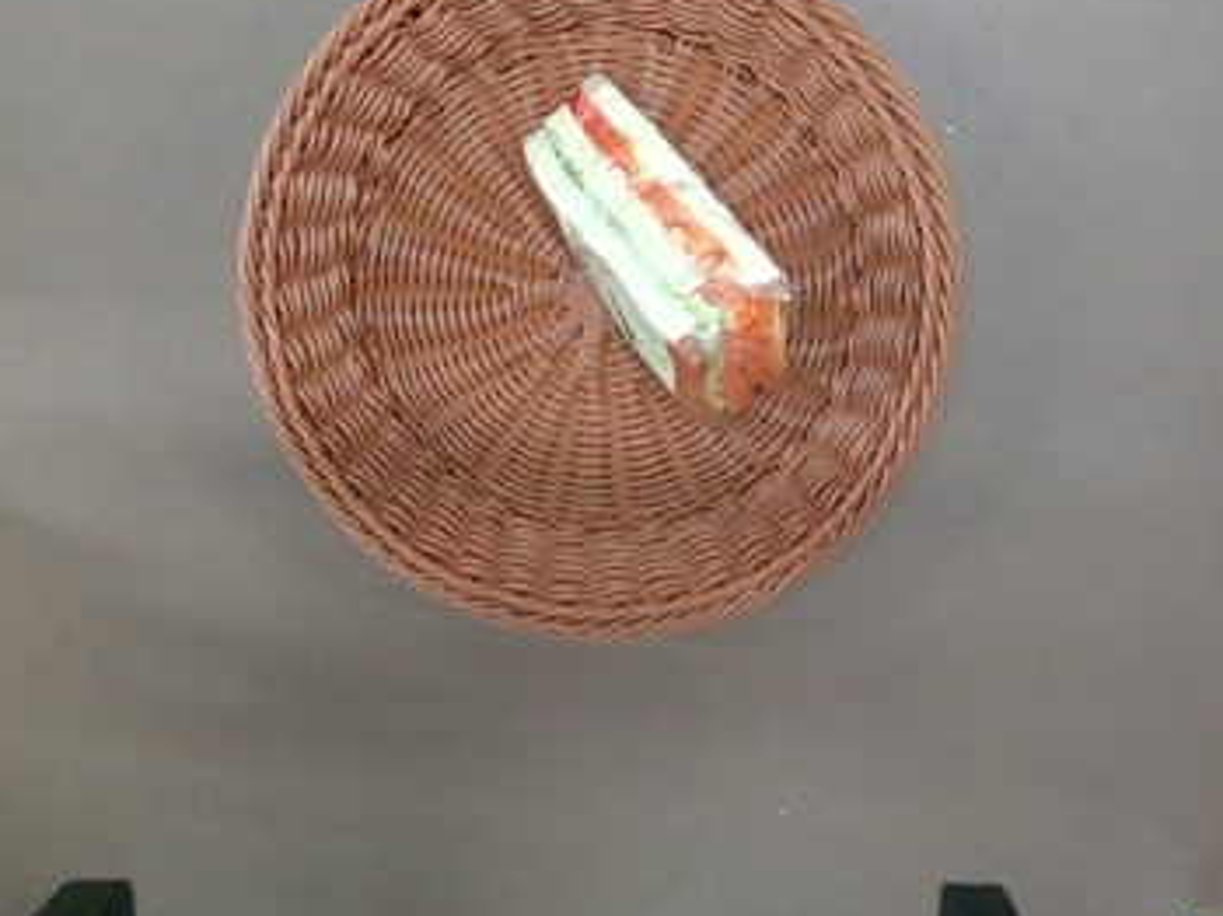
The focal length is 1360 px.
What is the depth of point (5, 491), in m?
0.64
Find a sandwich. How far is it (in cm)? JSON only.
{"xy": [658, 249], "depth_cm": 49.3}
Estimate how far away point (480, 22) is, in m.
0.56
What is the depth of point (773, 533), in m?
0.59
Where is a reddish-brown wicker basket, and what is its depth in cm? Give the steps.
Location: (400, 417)
Opposite edges: (245, 329), (953, 220)
Span in the image = sqrt((953 - 245)**2 + (329 - 220)**2) = 716 px
Actual span ~ 29.2 cm
Depth = focal length * actual span / span in the image = 1360 * 29.2 / 716 = 55.5 cm
